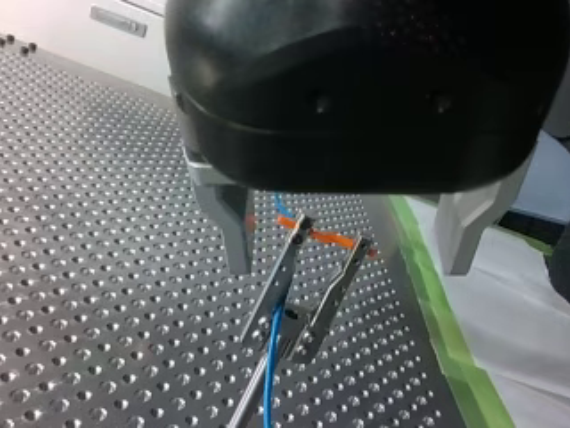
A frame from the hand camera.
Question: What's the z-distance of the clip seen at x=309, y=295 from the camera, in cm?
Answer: 47.4

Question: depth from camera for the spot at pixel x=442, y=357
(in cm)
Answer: 46.7

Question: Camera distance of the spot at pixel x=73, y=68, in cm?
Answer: 76.6

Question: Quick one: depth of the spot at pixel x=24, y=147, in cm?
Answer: 51.9

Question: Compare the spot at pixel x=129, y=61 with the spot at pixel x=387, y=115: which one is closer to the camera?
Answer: spot at pixel x=387, y=115

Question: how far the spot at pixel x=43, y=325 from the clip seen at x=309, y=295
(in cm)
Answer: 21.9

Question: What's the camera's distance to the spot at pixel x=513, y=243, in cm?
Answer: 86.5

